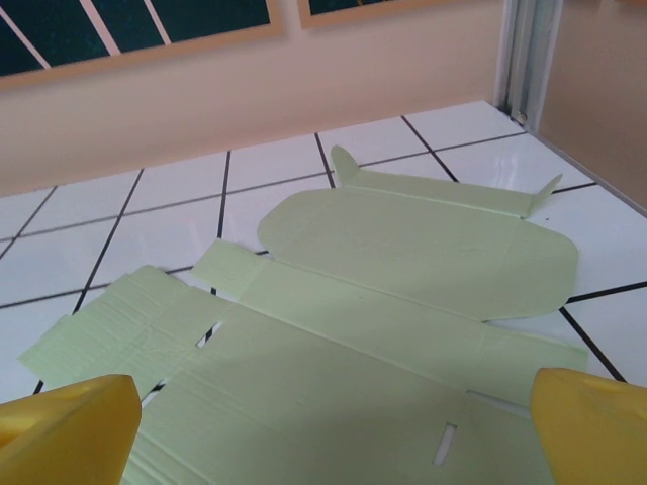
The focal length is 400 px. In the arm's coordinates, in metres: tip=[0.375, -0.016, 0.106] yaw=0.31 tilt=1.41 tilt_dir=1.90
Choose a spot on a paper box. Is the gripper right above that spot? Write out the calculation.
Paper box: at (384, 293)
Where the gripper would land: below the picture
Gap right in the picture ≈ 0.021 m
Gap up in the picture ≈ 0.129 m
Picture right, in the arm's axes = (cos(yaw), sin(yaw)) = (cos(0.31), sin(0.31)) = (0.952, 0.305)
Picture up, in the arm's axes = (-sin(yaw), cos(yaw)) = (-0.305, 0.952)
Move = gap right × picture right + gap up × picture up = 0.021 × (0.952, 0.305) + 0.129 × (-0.305, 0.952) = (-0.019, 0.129) m
Target = tip + move = (0.375, -0.016) + (-0.019, 0.129) = (0.356, 0.113) m
Length of the move = √((-0.019)² + 0.129²) = 0.130 m
Lined up (within 0.02 m)? 0.130 ≥ 0.02, so no
